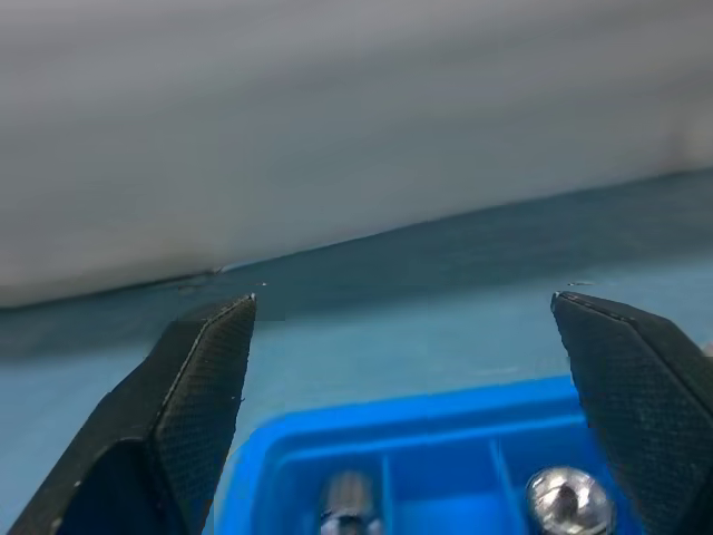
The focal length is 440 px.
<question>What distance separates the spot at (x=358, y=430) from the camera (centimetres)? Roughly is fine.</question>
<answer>~21 cm.</answer>
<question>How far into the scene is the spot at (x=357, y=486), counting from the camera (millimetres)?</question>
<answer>~195 mm.</answer>
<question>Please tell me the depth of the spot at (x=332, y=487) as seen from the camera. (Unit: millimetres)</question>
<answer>~198 mm.</answer>
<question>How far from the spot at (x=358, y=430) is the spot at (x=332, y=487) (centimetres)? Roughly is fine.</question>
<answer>~3 cm.</answer>
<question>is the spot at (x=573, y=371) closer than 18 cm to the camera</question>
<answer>Yep.</answer>
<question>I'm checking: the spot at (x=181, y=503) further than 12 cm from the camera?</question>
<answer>Nope.</answer>
